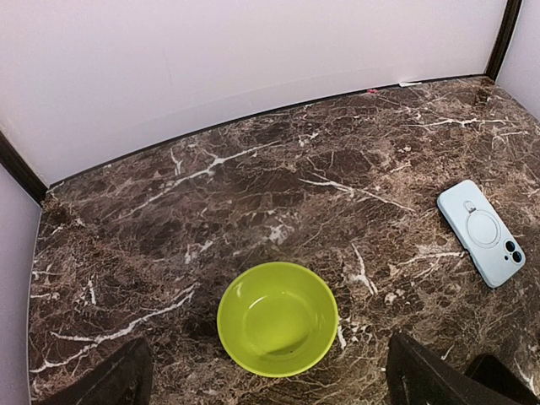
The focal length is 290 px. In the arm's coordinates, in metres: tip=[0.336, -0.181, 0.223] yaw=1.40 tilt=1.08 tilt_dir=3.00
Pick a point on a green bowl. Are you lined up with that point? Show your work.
Green bowl: pixel (278, 318)
Spot straight below the gripper: (282, 382)
Gap right in the picture ≈ -0.002 m
Gap up in the picture ≈ 0.068 m
Picture right, in the arm's axes = (cos(yaw), sin(yaw)) = (cos(1.40), sin(1.40)) = (0.170, 0.985)
Picture up, in the arm's axes = (-sin(yaw), cos(yaw)) = (-0.985, 0.170)
Move = gap right × picture right + gap up × picture up = -0.002 × (0.170, 0.985) + 0.068 × (-0.985, 0.170) = (-0.067, 0.010) m
New position = tip + move = (0.336, -0.181) + (-0.067, 0.010) = (0.269, -0.171) m
Distance to move = √((-0.067)² + 0.010²) = 0.068 m
Lined up (within 0.02 m)? 0.068 ≥ 0.02, so no
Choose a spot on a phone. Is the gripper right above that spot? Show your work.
Phone: pixel (498, 256)
Spot straight below the gripper: (282, 382)
Gap right in the picture ≈ 0.290 m
Gap up in the picture ≈ 0.104 m
Picture right, in the arm's axes = (cos(yaw), sin(yaw)) = (cos(1.40), sin(1.40)) = (0.170, 0.985)
Picture up, in the arm's axes = (-sin(yaw), cos(yaw)) = (-0.985, 0.170)
Move = gap right × picture right + gap up × picture up = 0.290 × (0.170, 0.985) + 0.104 × (-0.985, 0.170) = (-0.053, 0.303) m
New position = tip + move = (0.336, -0.181) + (-0.053, 0.303) = (0.283, 0.122) m
Distance to move = √((-0.053)² + 0.303²) = 0.308 m
Lined up (within 0.02 m)? 0.308 ≥ 0.02, so no
